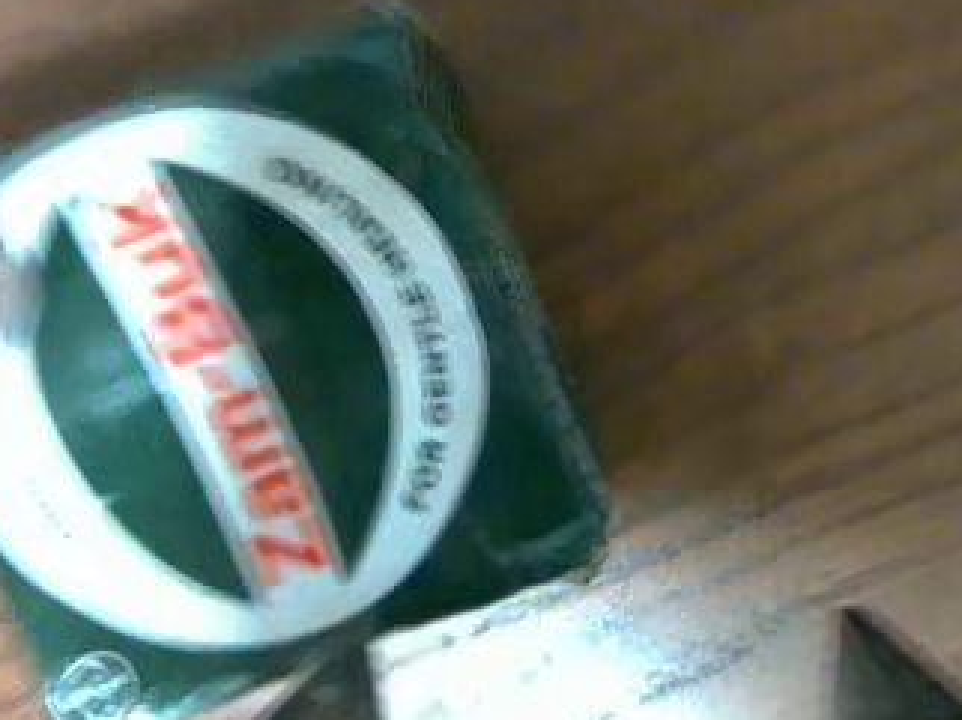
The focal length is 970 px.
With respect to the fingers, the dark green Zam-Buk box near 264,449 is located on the left.
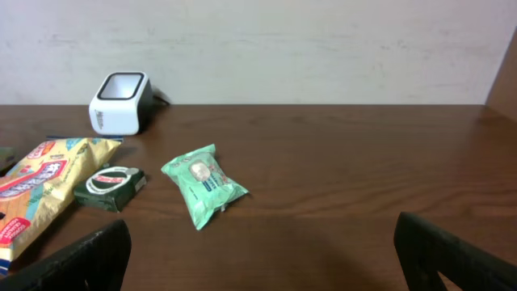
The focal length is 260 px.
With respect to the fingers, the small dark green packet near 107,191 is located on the left.
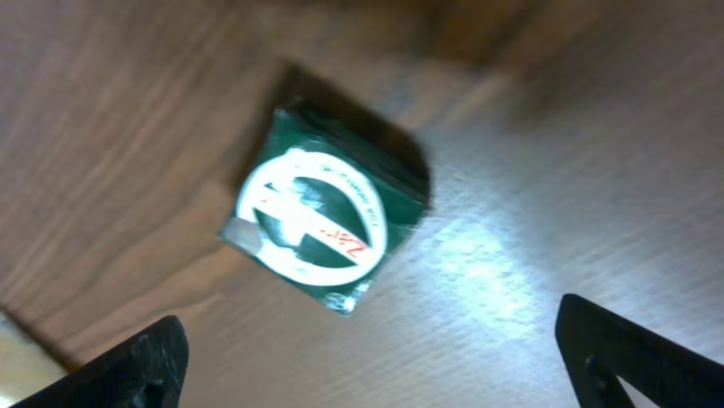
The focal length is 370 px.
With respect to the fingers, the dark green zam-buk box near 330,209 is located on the left.
